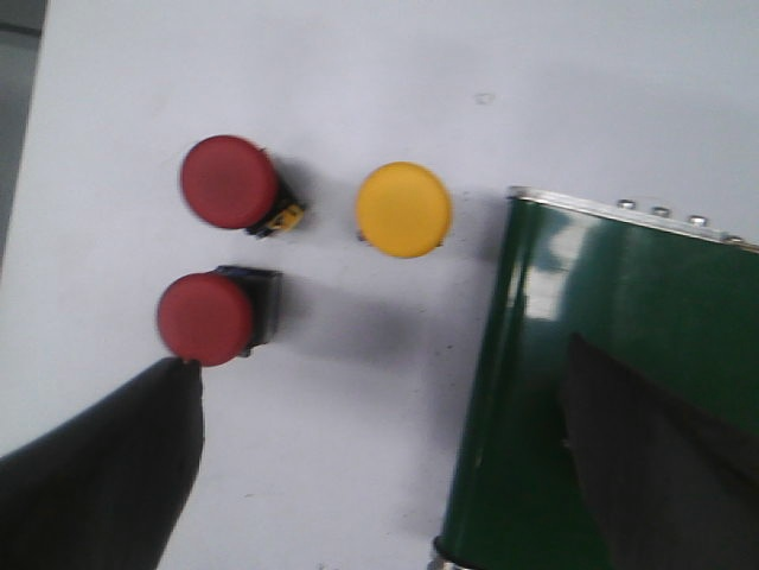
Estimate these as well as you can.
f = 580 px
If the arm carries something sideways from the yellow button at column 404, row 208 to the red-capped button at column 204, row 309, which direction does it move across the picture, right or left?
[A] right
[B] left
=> [B]
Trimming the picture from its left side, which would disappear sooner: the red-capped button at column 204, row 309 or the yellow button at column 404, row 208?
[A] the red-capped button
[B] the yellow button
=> [A]
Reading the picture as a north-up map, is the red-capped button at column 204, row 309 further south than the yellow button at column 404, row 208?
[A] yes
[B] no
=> [A]
